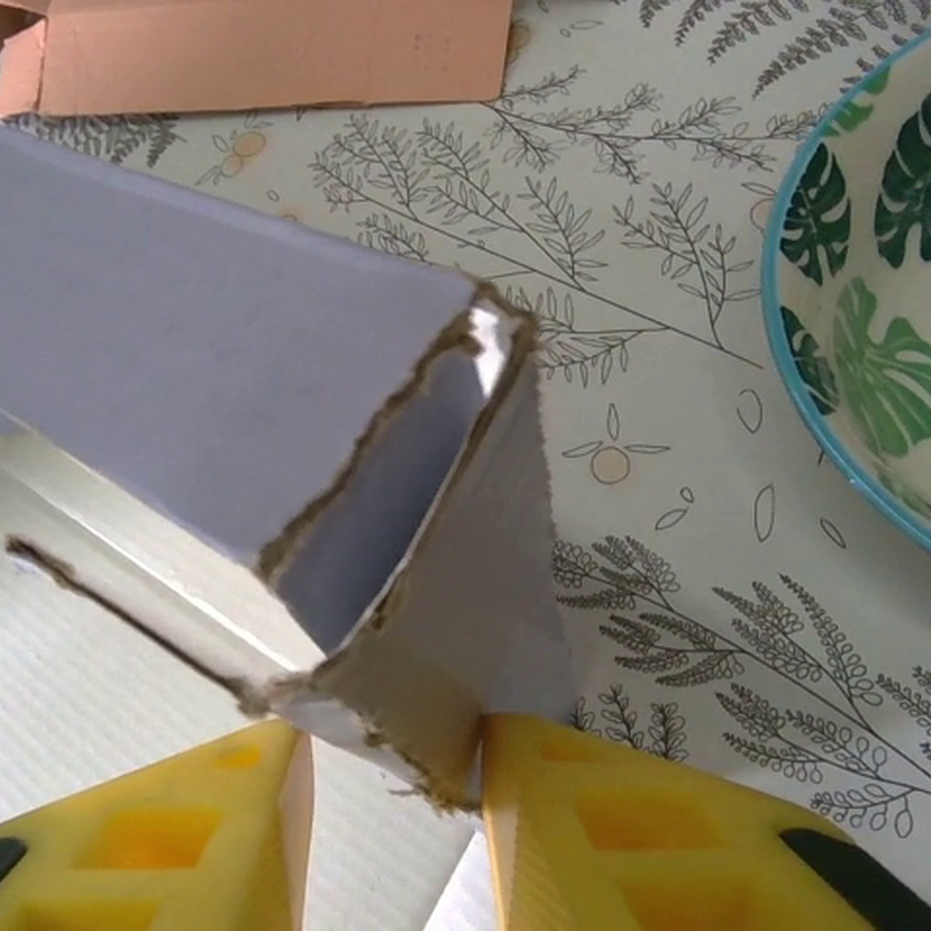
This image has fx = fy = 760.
Relative to the paper box at (74,57), is the camera's pointing error a leftward one?
no
To drag the paper box at (74,57) away from the centre of the photo, which way should it be pulled, left or right?
left
